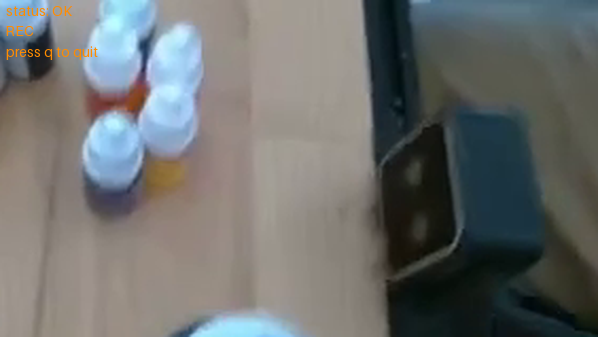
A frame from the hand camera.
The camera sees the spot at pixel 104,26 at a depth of 0.199 metres.
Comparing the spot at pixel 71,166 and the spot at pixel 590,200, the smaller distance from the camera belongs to the spot at pixel 71,166.
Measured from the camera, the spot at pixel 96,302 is 0.207 metres away.
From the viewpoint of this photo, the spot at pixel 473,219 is 0.191 metres away.
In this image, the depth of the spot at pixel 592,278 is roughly 0.529 metres.
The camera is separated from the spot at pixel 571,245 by 0.528 metres.
